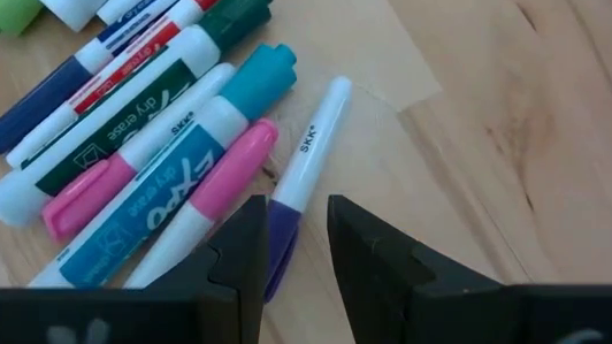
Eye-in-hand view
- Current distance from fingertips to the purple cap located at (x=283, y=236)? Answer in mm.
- Roughly 20 mm
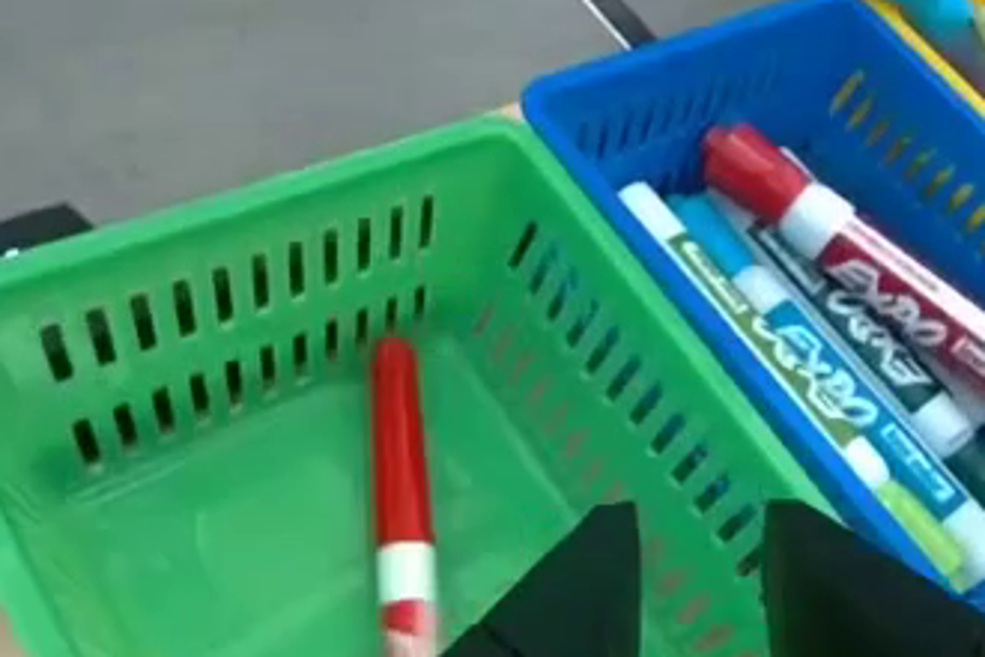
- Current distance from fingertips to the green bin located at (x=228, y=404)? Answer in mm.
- Roughly 122 mm
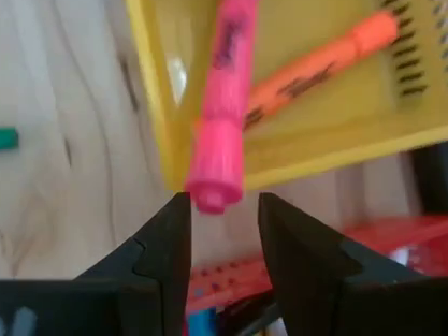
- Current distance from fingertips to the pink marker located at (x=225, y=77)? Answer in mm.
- Roughly 54 mm
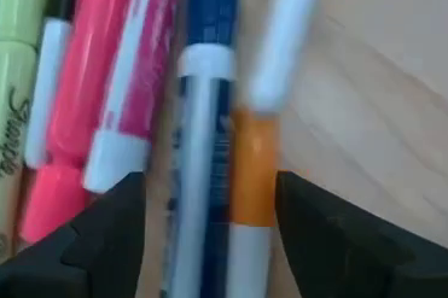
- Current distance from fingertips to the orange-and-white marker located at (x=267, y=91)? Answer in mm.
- Roughly 32 mm
